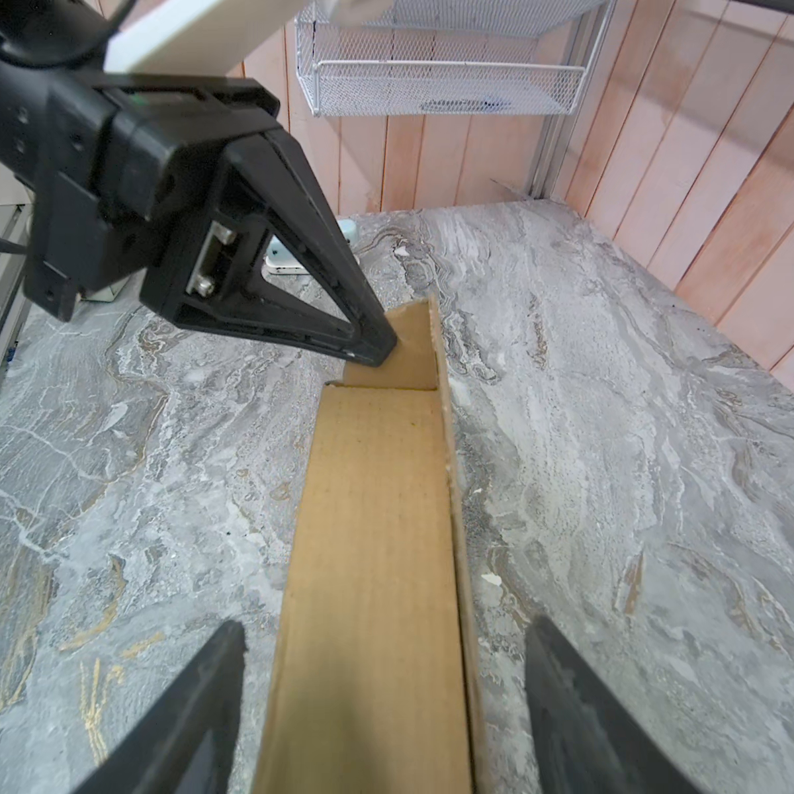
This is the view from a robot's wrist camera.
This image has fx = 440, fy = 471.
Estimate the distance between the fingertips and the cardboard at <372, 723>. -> Roughly 1.2 in
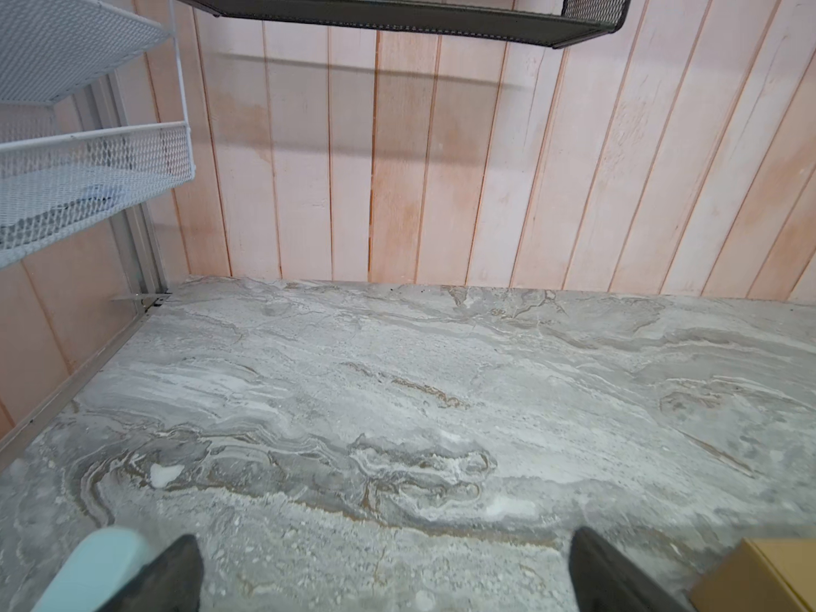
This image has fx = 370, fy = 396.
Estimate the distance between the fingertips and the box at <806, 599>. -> Roughly 7.5 in
